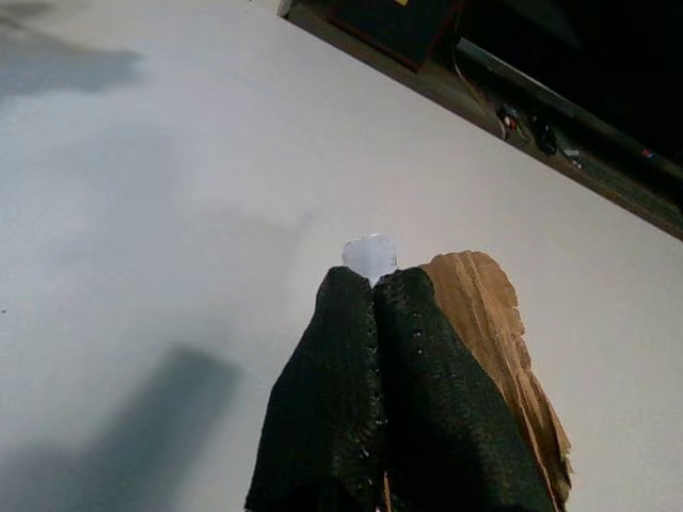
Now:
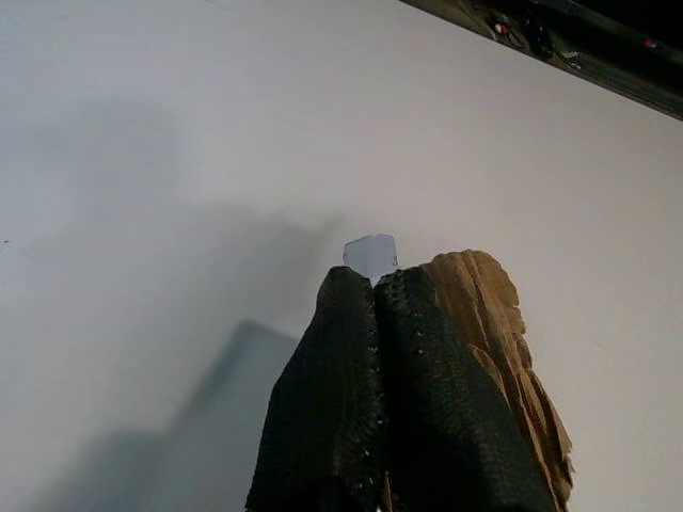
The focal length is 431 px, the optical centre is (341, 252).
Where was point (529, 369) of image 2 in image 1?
on the gripper
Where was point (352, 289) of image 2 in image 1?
on the gripper
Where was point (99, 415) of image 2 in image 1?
out of view
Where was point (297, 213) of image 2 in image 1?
hidden
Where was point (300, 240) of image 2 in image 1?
hidden
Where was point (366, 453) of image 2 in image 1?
on the gripper
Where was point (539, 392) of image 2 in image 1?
on the gripper
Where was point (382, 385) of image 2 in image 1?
on the gripper
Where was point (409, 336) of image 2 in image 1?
on the gripper
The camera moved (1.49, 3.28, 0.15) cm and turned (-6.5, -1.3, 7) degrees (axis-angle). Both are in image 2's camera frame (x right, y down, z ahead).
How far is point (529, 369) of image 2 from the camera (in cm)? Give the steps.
Match in image 1: it moves with the camera, so can't triangulate
Depth: about 11.5 cm
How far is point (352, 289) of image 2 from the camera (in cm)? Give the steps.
Match in image 1: it moves with the camera, so can't triangulate
Depth: about 8.0 cm
